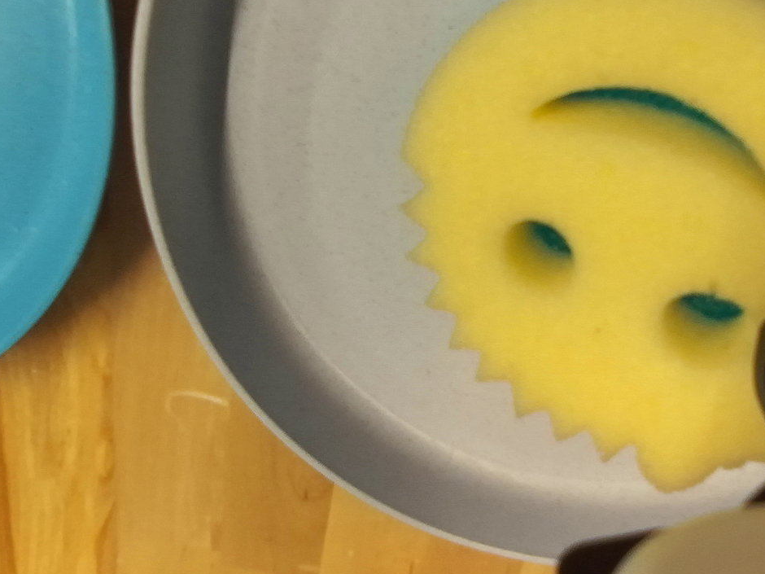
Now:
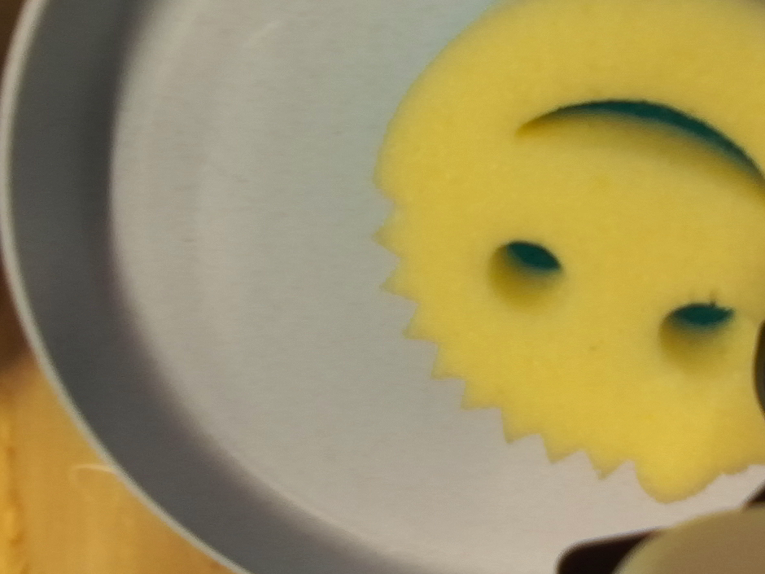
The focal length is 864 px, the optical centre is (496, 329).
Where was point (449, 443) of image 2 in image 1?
hidden
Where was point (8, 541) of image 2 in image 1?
[97, 478]
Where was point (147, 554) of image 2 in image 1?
[237, 488]
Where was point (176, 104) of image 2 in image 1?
out of view
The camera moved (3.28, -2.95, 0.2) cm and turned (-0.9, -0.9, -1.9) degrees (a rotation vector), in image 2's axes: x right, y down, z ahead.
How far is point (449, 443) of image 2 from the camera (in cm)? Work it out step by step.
In image 1: hidden, so can't triangulate
Depth by eye ≈ 25.0 cm
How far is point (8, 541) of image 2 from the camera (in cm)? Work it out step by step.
In image 1: (97, 478)
Lens distortion: small
With the camera's turn undone = (97, 478) rotated by (0.9, 0.9, 1.9) degrees = (110, 450)
Disparity in x = 110 - 8 = 102 px
Pixels from centre = 110 - 496 = -386 px
Depth = (focal length * move right - pixels from centre * move ahead) / disparity = (864 * 3.28 - (-386) * 0.2) / 102 = (2833.92 - (-77.2)) / 102 = 2911.12 / 102 = 28.5 cm
